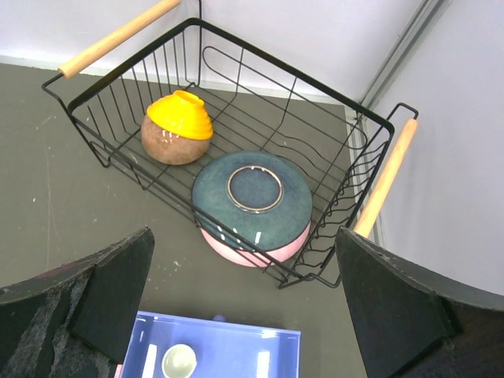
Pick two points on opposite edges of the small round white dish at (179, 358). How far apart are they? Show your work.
Real size: about 4.6 cm
Edge pixels: (162, 361), (196, 361)
Apparent size = 196 - 162 = 34 px
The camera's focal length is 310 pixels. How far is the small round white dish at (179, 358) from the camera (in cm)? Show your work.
Depth = focal length * real size / apparent size = 310 * 4.6 / 34 = 41.9 cm
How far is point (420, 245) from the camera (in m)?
0.512
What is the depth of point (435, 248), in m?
0.478
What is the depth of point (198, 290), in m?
0.501
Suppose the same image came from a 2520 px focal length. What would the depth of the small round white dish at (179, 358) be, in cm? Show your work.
Depth = focal length * real size / apparent size = 2520 * 4.6 / 34 = 340.9 cm
